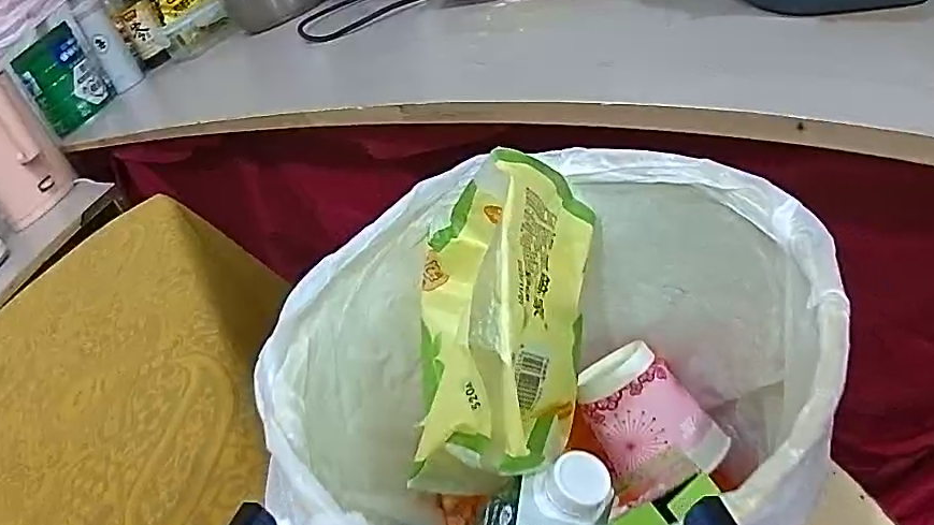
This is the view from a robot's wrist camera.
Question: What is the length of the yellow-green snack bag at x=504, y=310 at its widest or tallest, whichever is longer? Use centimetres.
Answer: 16.3 centimeters.

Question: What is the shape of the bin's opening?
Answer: Roughly round

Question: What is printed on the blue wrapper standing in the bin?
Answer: The wrapper is yellow and green, not blue; it bears printed characters, a barcode and small orange pictures.

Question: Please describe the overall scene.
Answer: The view looks down into a lined waste bin holding discarded packaging, a patterned cup and a container with a pale cap. Behind it is a light grey surface with various containers at the upper left, above dark red fabric. A mustard-coloured patterned covering appears on the left.

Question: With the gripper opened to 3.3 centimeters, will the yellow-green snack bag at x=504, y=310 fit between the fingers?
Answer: No.

